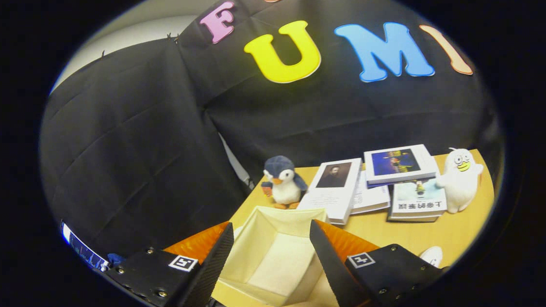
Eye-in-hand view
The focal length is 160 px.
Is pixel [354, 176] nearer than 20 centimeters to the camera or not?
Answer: no
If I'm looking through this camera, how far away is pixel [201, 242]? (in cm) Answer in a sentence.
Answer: That's 9.3 centimeters.
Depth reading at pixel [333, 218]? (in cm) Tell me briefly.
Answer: Approximately 35.4 centimeters.
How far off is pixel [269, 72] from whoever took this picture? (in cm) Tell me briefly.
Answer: 64.9 centimeters or so.
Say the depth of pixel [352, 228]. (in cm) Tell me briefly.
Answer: About 37.3 centimeters from the camera.
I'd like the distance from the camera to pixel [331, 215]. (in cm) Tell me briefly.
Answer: About 36.6 centimeters.
